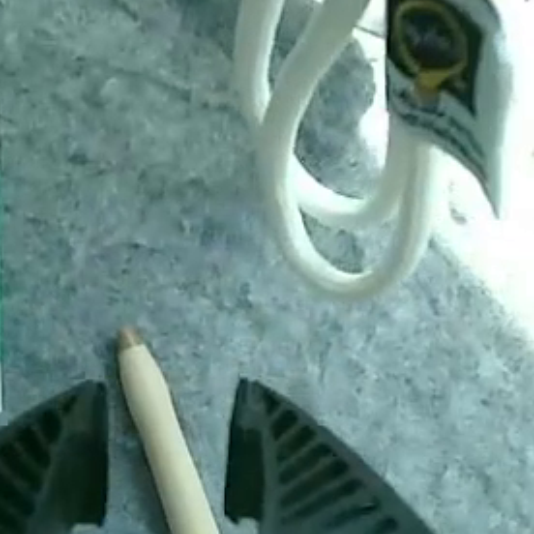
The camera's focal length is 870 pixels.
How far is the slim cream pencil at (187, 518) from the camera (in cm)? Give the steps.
Real size: about 1.1 cm
Endpoints: (167, 525), (211, 510)
Size in pixels = sqrt((211 - 167)^2 + (525 - 510)^2) = 46 px
Depth = focal length * real size / size in pixels = 870 * 1.1 / 46 = 20.8 cm
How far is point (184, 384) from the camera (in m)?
0.225
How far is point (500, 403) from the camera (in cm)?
24.1
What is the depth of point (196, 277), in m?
0.232
